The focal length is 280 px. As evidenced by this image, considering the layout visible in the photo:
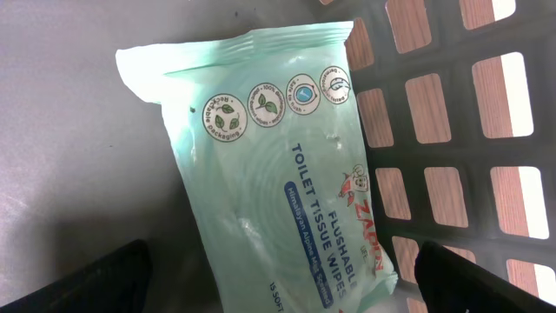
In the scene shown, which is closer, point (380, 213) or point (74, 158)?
point (74, 158)

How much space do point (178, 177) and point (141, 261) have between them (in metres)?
0.030

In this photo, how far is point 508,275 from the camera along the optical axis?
10.1 centimetres

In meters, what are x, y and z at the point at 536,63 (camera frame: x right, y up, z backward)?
(0.072, 0.026, -0.078)

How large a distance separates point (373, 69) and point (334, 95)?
23 millimetres

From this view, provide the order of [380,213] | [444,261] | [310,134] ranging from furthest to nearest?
[380,213]
[310,134]
[444,261]

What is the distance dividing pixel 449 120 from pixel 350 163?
0.038 metres

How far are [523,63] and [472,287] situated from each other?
6.4 cm

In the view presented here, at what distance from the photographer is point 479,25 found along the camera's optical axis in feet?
0.277

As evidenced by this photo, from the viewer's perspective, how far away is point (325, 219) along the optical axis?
103 mm

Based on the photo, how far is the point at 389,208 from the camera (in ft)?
0.424

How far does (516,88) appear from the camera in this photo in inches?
3.26

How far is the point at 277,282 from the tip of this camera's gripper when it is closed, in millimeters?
9

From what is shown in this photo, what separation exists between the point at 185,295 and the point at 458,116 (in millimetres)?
114

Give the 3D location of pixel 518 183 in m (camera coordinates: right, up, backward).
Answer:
(0.077, -0.009, -0.090)

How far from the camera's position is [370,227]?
0.114 meters

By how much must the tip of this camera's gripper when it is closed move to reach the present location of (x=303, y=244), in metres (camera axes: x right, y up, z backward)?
(0.009, 0.003, -0.003)

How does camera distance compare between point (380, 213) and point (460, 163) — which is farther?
point (380, 213)

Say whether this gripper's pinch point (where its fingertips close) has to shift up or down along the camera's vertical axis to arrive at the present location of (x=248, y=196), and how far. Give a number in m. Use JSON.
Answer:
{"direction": "up", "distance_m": 0.021}

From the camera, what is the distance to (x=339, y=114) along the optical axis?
0.348 ft

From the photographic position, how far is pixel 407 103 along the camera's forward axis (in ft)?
0.356

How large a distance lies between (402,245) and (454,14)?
0.316ft

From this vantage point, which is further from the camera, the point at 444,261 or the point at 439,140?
the point at 439,140

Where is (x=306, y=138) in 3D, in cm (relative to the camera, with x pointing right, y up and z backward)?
(0.9, 0.6, -9.9)

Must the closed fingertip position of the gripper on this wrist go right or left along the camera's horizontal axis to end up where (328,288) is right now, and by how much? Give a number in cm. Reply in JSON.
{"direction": "right", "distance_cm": 1.9}

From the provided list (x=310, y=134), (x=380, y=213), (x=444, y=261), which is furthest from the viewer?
(x=380, y=213)

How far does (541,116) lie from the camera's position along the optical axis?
0.265ft
